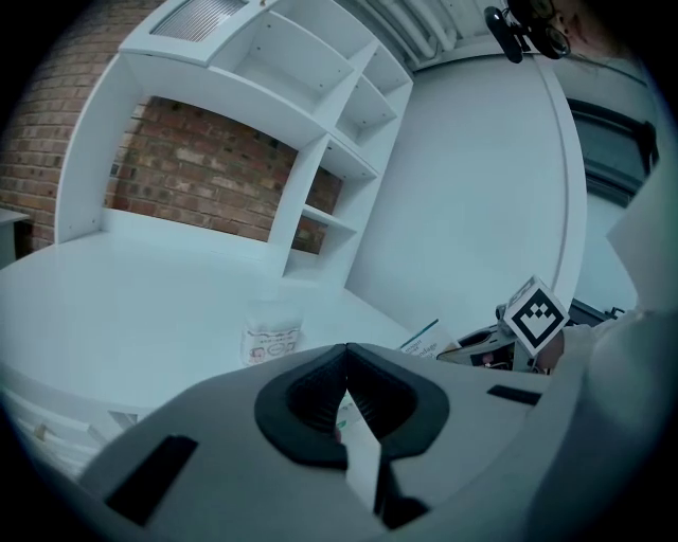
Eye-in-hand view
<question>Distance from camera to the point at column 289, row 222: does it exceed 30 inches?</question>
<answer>no</answer>
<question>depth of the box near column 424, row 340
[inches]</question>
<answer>In camera coordinates, the box near column 424, row 340 has a depth of 9.2 inches.</answer>
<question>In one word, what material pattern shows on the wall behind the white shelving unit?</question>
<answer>Brick</answer>
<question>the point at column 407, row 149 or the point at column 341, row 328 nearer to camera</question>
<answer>From the camera's viewpoint, the closer of the point at column 407, row 149 and the point at column 341, row 328 is the point at column 341, row 328.</answer>
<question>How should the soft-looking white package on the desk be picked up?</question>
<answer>Gently, without squeezing it hard.</answer>
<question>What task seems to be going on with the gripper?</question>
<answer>The gripper seems to be handling a white item near a white desk.</answer>
